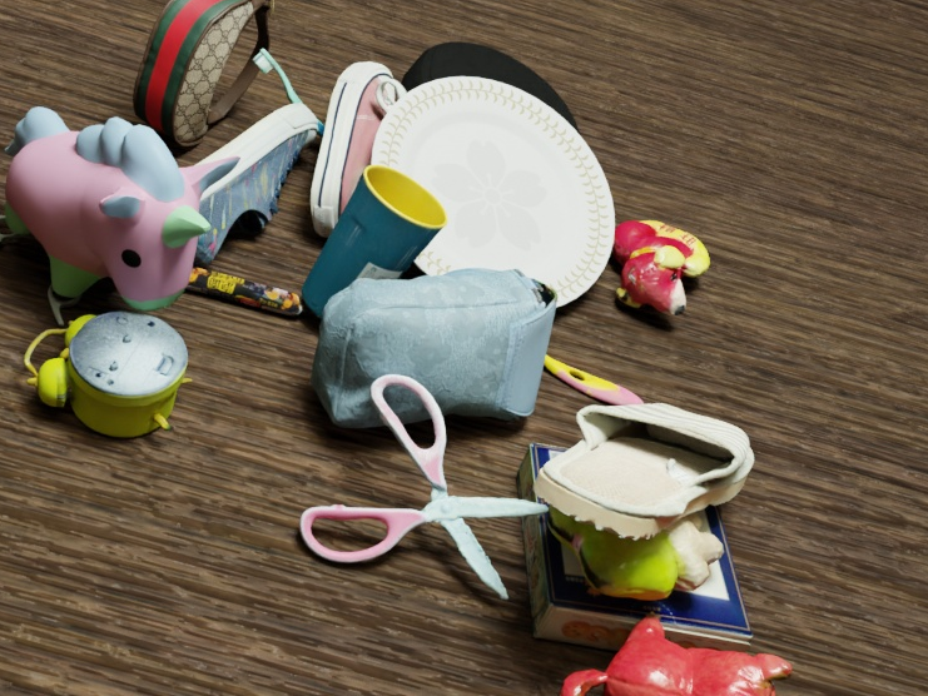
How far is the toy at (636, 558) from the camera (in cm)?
76.5
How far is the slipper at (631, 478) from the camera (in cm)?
79.0
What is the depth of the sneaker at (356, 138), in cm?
108.8
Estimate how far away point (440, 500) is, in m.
0.782
